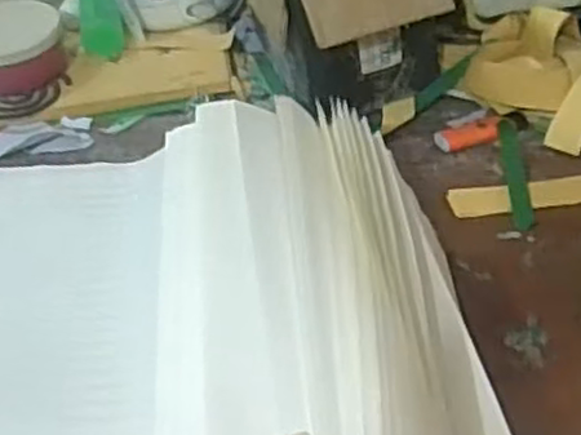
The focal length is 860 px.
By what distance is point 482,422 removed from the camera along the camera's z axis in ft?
1.46

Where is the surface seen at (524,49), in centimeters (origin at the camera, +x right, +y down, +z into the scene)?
(22.1, -16.1, 83.4)

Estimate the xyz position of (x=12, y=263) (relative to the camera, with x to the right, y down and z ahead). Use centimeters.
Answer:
(-18.1, 3.0, 54.8)

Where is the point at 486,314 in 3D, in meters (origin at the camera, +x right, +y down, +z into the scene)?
(0.136, 0.067, 0.631)

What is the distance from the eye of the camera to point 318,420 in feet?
1.32

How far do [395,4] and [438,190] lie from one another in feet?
0.54

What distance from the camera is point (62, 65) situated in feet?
3.06

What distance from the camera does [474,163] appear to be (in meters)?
0.79

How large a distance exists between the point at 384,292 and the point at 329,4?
34.9cm

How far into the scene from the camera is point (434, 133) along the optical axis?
2.701ft

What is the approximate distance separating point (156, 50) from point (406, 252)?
0.54 metres

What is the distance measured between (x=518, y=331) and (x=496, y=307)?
0.03 m

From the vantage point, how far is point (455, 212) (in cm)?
72.9

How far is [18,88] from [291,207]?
52.9 cm

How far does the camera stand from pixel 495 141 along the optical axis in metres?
0.80

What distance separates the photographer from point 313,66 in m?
0.79

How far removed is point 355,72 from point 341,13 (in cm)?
8.0

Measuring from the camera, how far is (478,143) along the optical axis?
2.644 feet
